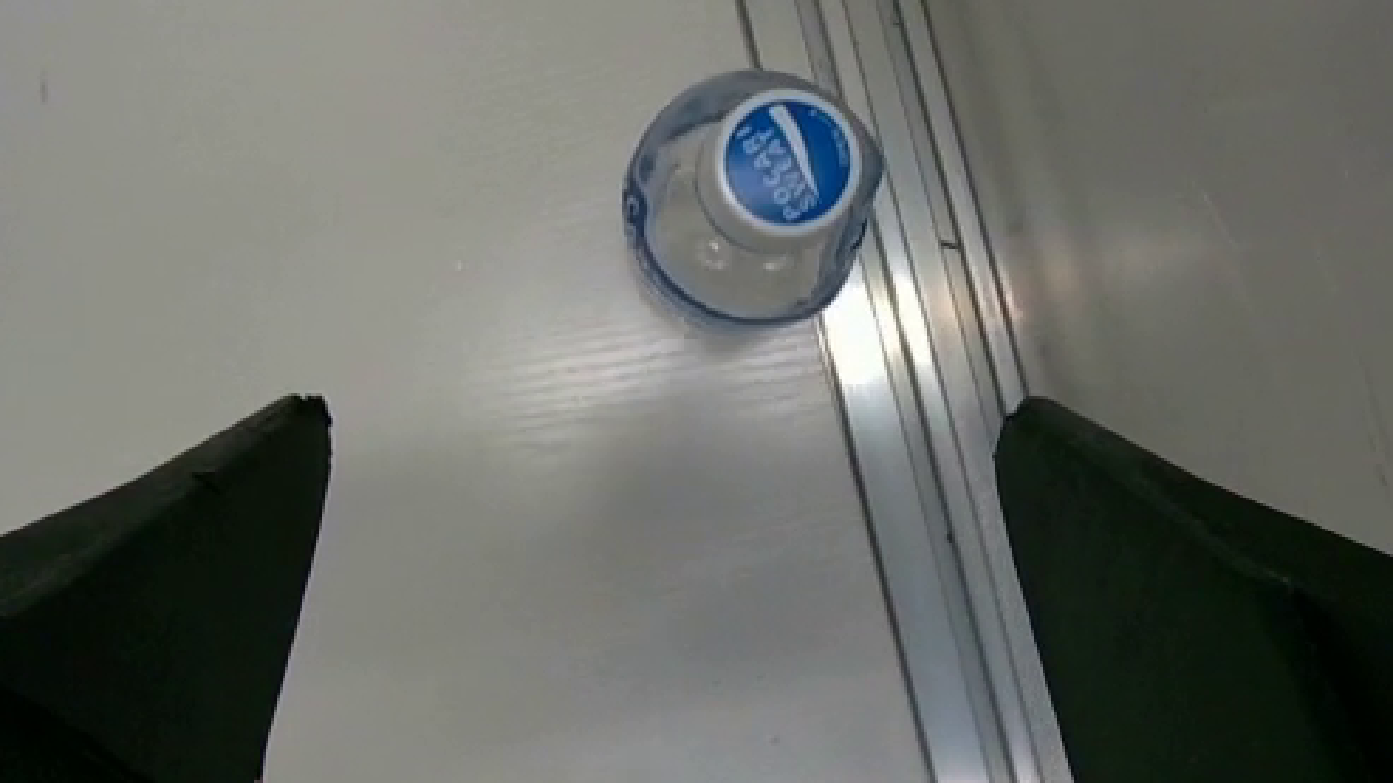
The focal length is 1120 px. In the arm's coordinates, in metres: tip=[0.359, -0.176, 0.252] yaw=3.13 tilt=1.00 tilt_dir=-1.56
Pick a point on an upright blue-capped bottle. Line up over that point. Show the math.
Upright blue-capped bottle: pixel (753, 202)
Spot straight below the gripper: (686, 423)
Gap right in the image ~ 0.016 m
Gap up in the image ~ 0.041 m
Image right, in the arm's axes = (cos(yaw), sin(yaw)) = (cos(3.13), sin(3.13)) = (-1.000, 0.012)
Image up, in the arm's axes = (-sin(yaw), cos(yaw)) = (-0.012, -1.000)
Move = gap right * image right + gap up * image up = 0.016 * (-1.000, 0.012) + 0.041 * (-0.012, -1.000) = (-0.016, -0.041) m
Target = tip + move = (0.359, -0.176) + (-0.016, -0.041) = (0.343, -0.217) m
Distance to move = sqrt((-0.016)**2 + (-0.041)**2) = 0.044 m
Already lined up (within 0.02 m)? 0.044 >= 0.02, so no
